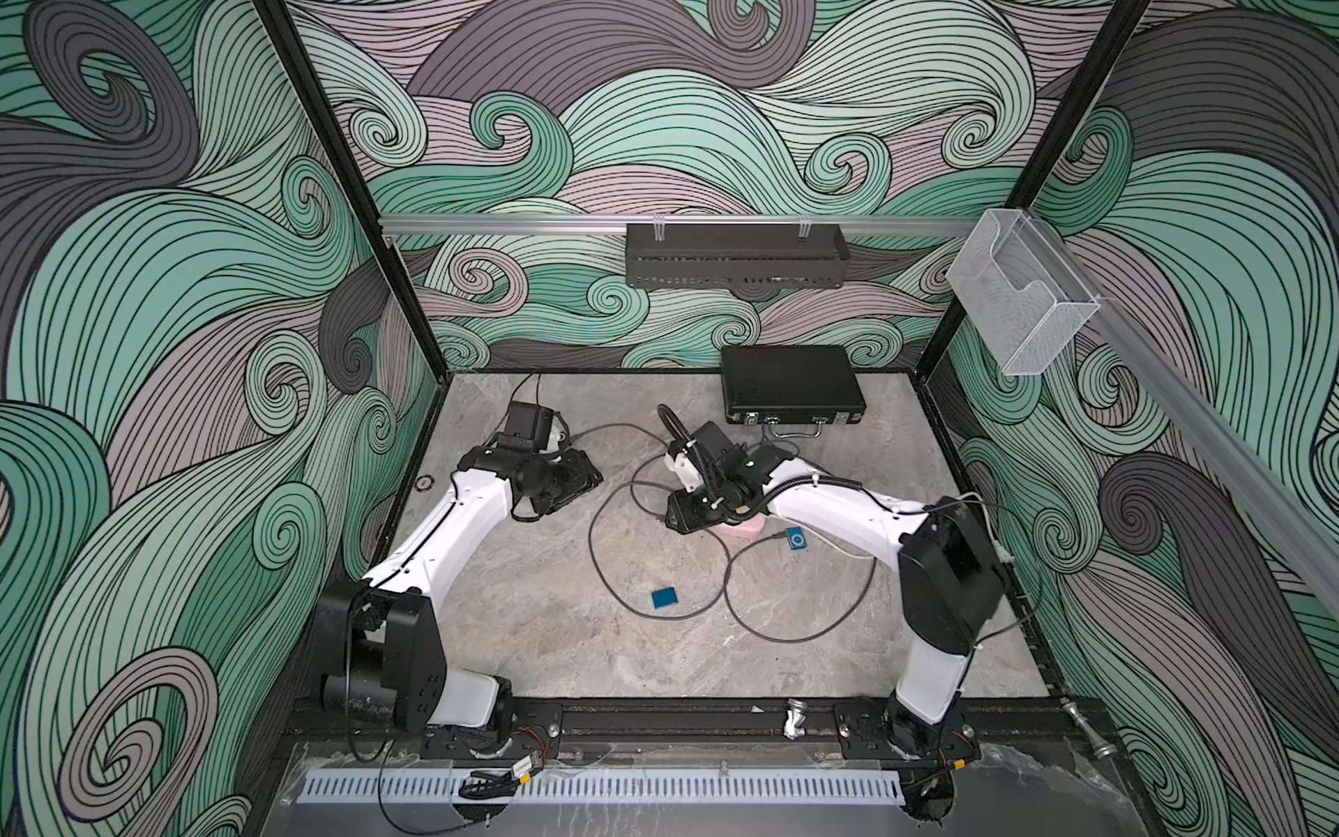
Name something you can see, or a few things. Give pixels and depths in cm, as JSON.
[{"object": "black base rail", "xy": [845, 729], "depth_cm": 74.0}]
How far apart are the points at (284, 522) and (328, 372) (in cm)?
25.4
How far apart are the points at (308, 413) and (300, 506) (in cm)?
14.7
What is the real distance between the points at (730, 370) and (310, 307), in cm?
82.1
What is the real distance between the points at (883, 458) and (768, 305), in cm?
41.6
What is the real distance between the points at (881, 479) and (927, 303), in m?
0.423
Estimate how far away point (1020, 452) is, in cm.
95.7
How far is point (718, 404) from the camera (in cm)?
118.0
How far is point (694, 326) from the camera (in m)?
1.188
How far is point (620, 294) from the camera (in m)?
1.128
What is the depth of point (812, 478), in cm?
57.4
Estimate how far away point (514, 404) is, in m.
0.686
